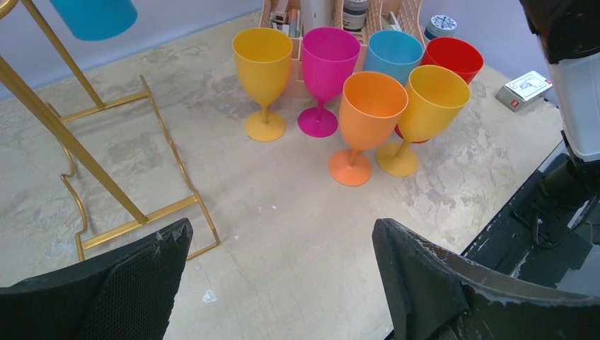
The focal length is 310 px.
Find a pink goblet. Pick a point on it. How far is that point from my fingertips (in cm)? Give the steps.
Where the fingertips would meet: at (288, 224), depth ≈ 14.8 cm
Pink goblet: at (330, 45), depth ≈ 46.6 cm
Ahead = object depth - fingertip depth = 46.6 - 14.8 = 31.8 cm
Right of the fingertips ≈ 4.7 cm
Down from the fingertips ≈ -22.0 cm
Total distance = √(ahead² + right² + down²) = √(31.8² + 4.7² + (-22.0)²) = 39.0 cm
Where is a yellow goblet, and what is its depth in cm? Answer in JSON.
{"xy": [261, 44], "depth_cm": 45.2}
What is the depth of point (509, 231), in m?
0.467
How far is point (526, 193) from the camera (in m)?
0.514
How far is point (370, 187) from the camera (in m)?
0.498
